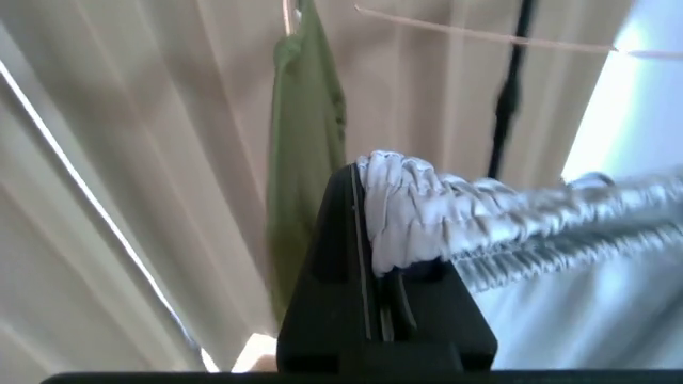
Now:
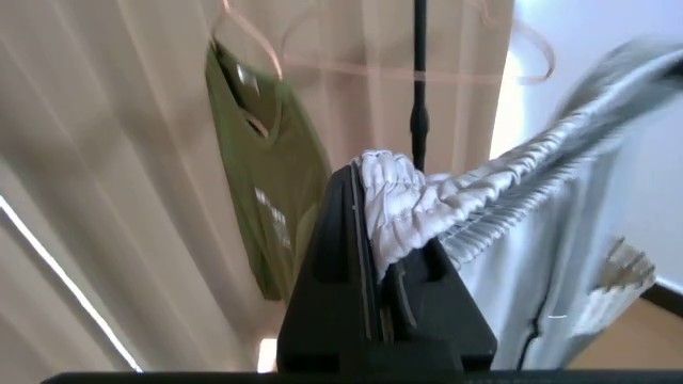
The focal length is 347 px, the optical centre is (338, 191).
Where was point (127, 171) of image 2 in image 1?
[175, 122]
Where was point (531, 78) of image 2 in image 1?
[656, 52]
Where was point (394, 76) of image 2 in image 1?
[481, 35]
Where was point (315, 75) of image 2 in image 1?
[389, 31]
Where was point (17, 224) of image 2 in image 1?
[67, 167]
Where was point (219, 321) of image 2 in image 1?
[258, 285]
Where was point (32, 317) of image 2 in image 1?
[82, 258]
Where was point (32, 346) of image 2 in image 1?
[84, 283]
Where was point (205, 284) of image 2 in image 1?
[247, 247]
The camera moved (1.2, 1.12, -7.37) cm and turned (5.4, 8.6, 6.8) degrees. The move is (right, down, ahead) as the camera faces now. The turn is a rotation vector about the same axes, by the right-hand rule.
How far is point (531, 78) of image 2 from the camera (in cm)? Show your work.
In image 1: (656, 52)
Lens distortion: small
Corrected for the turn = (656, 52) rotated by (-5.4, -8.6, -6.8) degrees = (549, 73)
Disparity in x = 549 - 531 = 18 px
Pixels from centre = 549 - 338 = 211 px
Depth = (focal length * move right - pixels from centre * move ahead) / disparity = (347 * 1.2 - 211 * (-7.37)) / 18 = (416.4 - (-1555.07)) / 18 = 1971.47 / 18 = 109.5 cm
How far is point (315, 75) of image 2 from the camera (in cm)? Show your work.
In image 1: (389, 31)
Lens distortion: small
Corrected for the turn = (389, 31) rotated by (-5.4, -8.6, -6.8) degrees = (319, 68)
Disparity in y = 68 - 75 = -7 px, too small to triangulate
Estimated depth: about 71.5 cm
